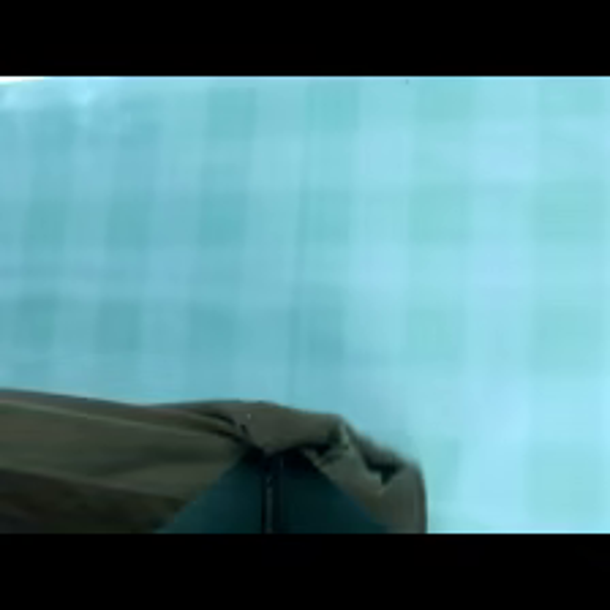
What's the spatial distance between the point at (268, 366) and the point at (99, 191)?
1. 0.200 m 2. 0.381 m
1
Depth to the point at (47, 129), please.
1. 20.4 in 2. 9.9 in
1
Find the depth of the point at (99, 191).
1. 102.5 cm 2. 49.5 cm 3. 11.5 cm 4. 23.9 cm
2
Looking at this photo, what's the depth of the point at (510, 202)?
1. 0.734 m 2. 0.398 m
2
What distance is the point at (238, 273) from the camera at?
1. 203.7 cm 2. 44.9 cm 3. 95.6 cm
2
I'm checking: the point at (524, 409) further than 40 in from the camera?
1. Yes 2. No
2
